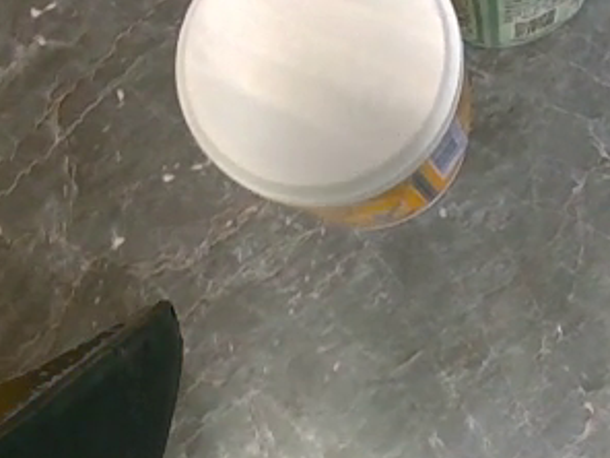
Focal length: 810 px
nearer to lens (the spot at <250, 62> / the spot at <279, 300>) = the spot at <250, 62>
nearer to lens (the spot at <363, 407> / the spot at <266, 77>) = the spot at <266, 77>
nearer to lens (the spot at <402, 155> / the spot at <120, 3>) = the spot at <402, 155>
